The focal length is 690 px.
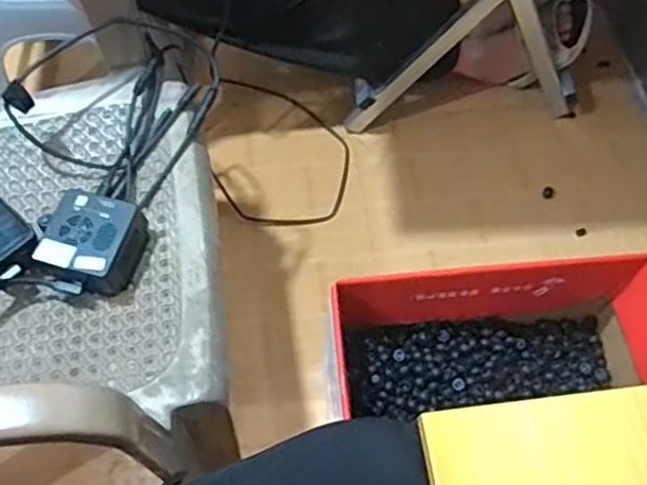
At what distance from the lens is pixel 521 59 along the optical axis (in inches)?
44.02

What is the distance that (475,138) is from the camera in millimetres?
1114

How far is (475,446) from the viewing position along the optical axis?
0.382 m

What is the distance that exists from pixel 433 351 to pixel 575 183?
40.5 centimetres

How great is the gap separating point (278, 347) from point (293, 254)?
141 mm

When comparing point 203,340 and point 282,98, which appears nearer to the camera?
point 203,340

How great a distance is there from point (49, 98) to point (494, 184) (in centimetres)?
66.5

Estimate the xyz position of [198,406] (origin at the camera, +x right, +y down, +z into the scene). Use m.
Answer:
(-0.104, 0.137, 0.572)

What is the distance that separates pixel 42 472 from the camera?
0.845 metres

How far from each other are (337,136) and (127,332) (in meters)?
0.570

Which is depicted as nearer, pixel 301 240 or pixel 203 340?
pixel 203 340

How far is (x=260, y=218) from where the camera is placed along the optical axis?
3.345ft

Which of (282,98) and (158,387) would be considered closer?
(158,387)

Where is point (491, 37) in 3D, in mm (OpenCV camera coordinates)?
(266, -324, 1087)

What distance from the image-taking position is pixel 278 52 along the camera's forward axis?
967 millimetres

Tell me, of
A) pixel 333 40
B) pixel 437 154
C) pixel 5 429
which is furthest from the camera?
pixel 437 154

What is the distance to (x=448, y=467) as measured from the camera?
0.380m

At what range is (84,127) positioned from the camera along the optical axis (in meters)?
0.710

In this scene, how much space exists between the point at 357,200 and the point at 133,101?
16.68 inches

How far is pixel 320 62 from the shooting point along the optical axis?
102.8 centimetres

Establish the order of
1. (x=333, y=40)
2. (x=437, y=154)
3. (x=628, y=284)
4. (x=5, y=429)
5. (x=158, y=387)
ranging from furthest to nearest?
(x=437, y=154) → (x=333, y=40) → (x=628, y=284) → (x=158, y=387) → (x=5, y=429)

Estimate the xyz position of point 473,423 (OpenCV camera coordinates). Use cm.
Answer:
(8.4, 10.2, 38.5)

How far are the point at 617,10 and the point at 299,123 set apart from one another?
22.69 inches
